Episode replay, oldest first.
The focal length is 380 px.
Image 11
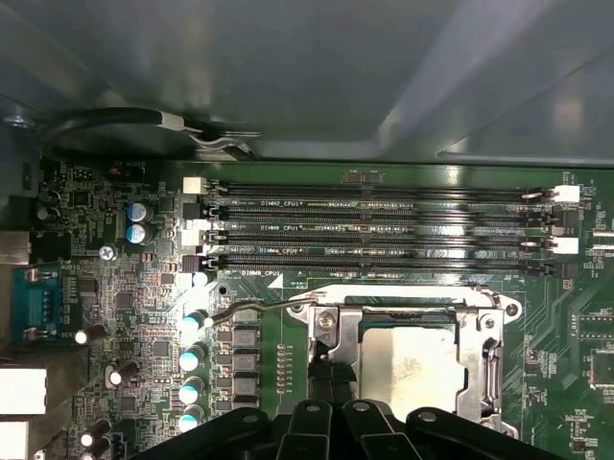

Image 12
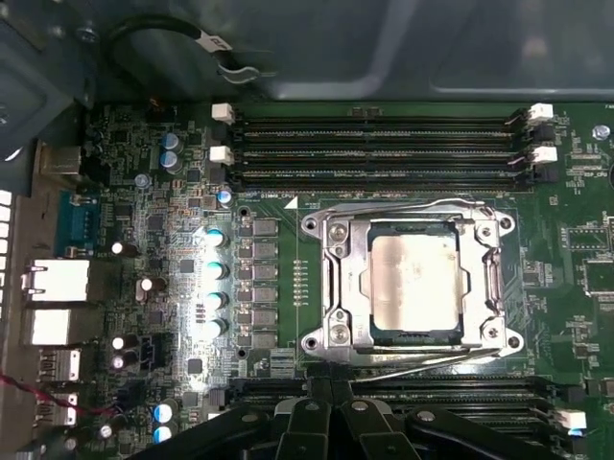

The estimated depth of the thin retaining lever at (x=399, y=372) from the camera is 7 inches.
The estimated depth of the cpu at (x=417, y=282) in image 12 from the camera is 7 inches.
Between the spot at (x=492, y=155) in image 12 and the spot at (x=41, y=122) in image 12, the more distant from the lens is the spot at (x=492, y=155) in image 12.
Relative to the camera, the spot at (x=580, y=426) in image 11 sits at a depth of 7 inches.
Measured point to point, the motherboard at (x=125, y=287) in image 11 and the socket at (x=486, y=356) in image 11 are 6 inches apart.
